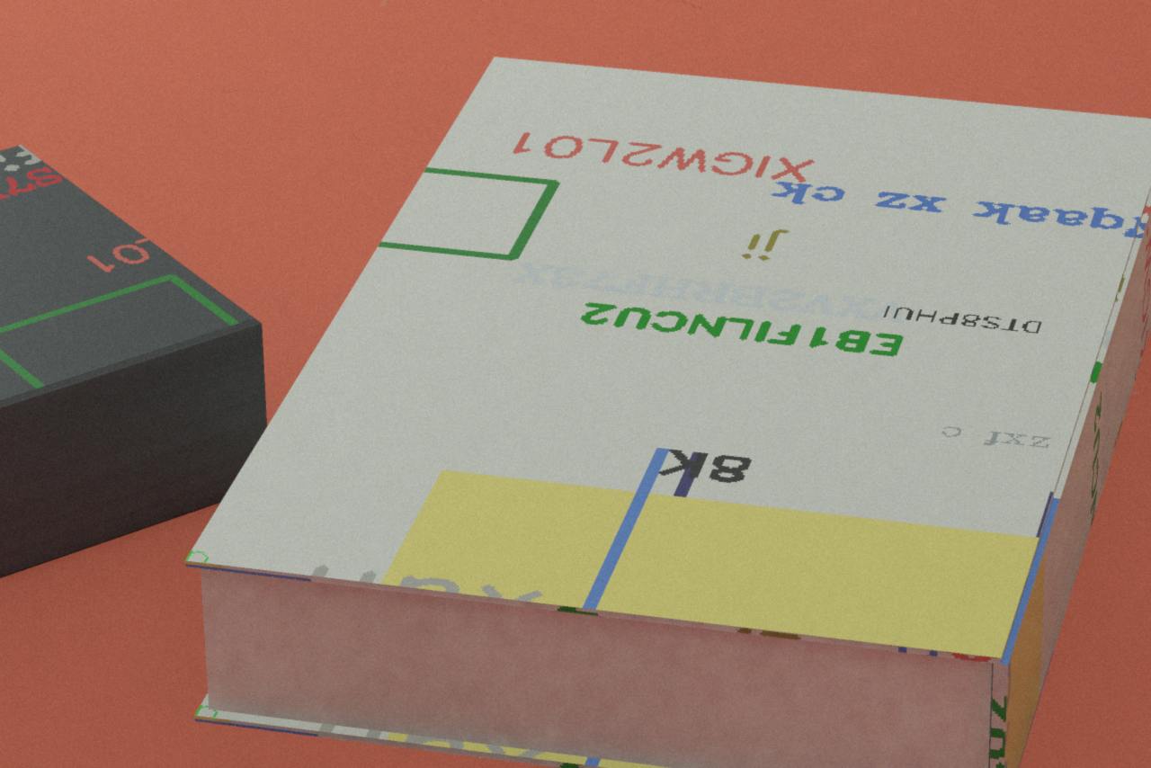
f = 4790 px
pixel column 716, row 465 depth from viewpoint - 69.8 cm.
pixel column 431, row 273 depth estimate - 75.2 cm.
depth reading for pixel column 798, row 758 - 67.0 cm.
